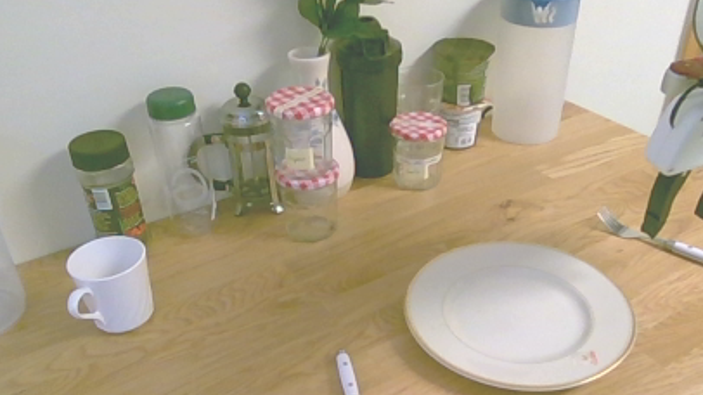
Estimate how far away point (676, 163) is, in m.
0.659
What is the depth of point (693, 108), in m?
0.625
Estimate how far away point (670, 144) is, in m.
0.644
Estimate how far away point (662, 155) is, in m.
0.654
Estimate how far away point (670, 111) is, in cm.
63.0
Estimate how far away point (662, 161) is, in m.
0.656
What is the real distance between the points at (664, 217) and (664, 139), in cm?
11.3
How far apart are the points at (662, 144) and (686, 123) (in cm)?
3.0
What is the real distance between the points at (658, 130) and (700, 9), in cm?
13.9
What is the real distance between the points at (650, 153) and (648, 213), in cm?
10.4
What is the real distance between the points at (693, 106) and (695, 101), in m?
0.006
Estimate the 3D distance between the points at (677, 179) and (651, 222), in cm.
6.9
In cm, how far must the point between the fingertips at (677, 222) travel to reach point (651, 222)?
5.1
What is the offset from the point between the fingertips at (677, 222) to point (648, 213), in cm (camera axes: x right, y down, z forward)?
-4.6, -0.7, -3.0
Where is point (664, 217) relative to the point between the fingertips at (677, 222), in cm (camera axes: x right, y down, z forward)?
-3.6, -0.2, -4.7
